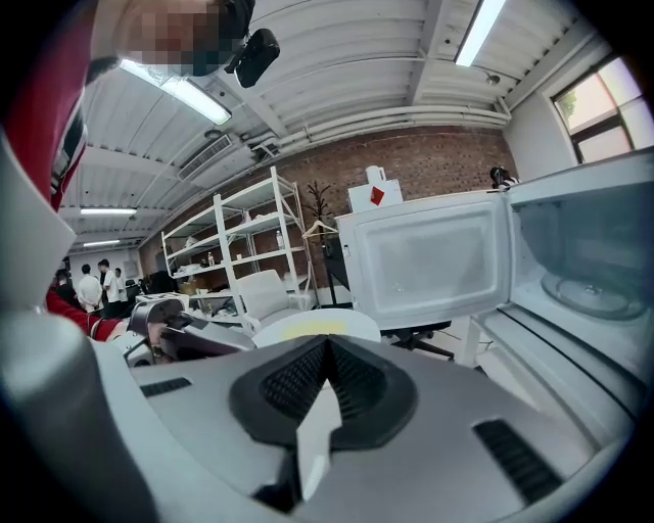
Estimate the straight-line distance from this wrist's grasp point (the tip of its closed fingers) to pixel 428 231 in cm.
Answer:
22.1

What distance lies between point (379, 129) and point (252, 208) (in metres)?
2.01

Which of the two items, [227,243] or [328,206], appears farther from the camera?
[328,206]

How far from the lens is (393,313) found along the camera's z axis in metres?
0.25

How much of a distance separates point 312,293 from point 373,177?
1501 mm

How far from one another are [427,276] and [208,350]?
1.008ft

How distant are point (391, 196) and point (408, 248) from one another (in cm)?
120.5

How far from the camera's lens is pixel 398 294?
0.808ft

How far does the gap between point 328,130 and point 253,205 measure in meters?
1.40

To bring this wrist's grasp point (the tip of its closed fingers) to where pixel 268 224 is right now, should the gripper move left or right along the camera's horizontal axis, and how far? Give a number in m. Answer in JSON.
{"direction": "left", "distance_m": 0.677}

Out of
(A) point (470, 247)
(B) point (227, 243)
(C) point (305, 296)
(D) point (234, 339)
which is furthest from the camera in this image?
(B) point (227, 243)

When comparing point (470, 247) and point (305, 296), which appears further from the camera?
point (305, 296)

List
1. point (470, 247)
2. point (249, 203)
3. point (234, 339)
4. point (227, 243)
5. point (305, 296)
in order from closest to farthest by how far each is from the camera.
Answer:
point (234, 339)
point (470, 247)
point (305, 296)
point (227, 243)
point (249, 203)

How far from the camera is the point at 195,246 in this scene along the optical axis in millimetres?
1669

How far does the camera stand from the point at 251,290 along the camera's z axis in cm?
117.8

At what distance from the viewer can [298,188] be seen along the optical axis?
194.6 centimetres

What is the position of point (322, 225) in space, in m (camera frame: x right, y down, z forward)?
(-0.060, -0.280, 1.520)

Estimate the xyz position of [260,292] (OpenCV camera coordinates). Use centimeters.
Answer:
(-58.8, 34.2, 123.4)

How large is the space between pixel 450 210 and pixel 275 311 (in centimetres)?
141.4

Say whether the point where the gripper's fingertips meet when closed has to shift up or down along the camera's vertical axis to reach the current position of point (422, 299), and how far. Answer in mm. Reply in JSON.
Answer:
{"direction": "down", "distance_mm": 29}

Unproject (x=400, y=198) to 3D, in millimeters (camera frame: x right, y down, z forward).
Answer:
(630, -478, 1235)

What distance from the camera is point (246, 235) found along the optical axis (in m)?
2.02

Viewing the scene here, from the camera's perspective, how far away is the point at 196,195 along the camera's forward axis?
2.31 meters

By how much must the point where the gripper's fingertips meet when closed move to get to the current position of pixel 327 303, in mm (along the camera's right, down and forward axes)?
(-4, 620, 1859)

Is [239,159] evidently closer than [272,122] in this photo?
No

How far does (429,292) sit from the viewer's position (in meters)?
0.23

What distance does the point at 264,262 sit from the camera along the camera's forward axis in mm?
2061
